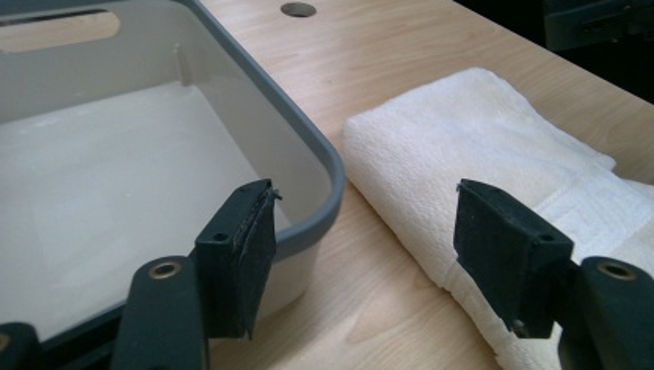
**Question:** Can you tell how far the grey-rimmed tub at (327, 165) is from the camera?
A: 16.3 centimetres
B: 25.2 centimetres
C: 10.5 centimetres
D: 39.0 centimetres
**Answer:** A

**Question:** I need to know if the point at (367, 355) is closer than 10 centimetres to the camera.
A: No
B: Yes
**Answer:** A

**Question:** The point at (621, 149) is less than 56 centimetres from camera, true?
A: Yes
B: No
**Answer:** A

